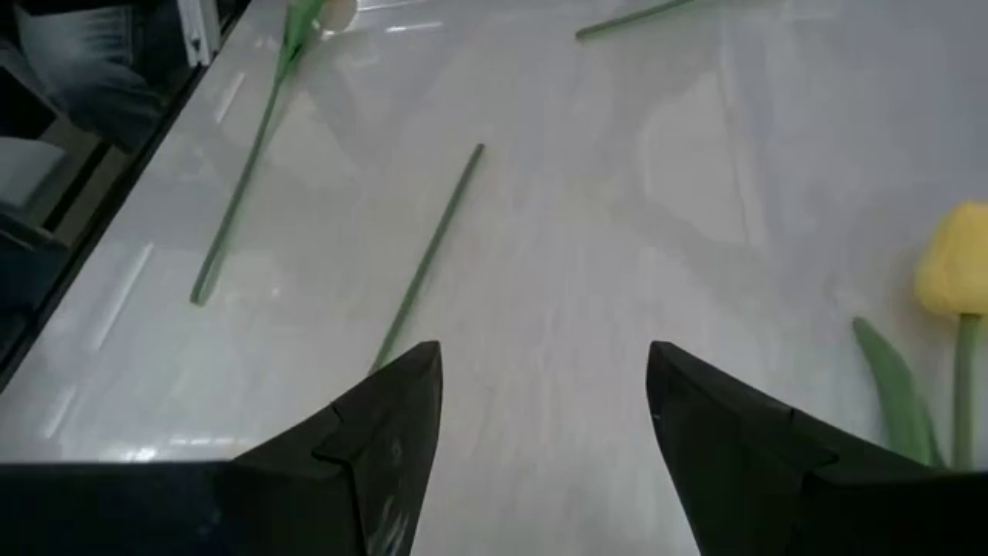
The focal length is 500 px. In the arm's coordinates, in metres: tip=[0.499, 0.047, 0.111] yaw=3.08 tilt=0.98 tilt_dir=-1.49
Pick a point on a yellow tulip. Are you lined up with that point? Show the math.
Yellow tulip: pixel (956, 258)
Where the gripper would land if lowered straight down: (580, 476)
Error right in the image ≈ 0.141 m
Error up in the image ≈ 0.061 m
Image right, in the arm's axes = (cos(yaw), sin(yaw)) = (cos(3.08), sin(3.08)) = (-0.998, 0.062)
Image up, in the arm's axes = (-sin(yaw), cos(yaw)) = (-0.062, -0.998)
Move = error right * image right + error up * image up = 0.141 * (-0.998, 0.062) + 0.061 * (-0.062, -0.998) = (-0.144, -0.052) m
Goal = tip + move = (0.499, 0.047) + (-0.144, -0.052) = (0.355, -0.005) m
Distance to move = sqrt((-0.144)^2 + (-0.052)^2) = 0.153 m
Lined up (within 0.02 m)? 0.153 >= 0.02, so no
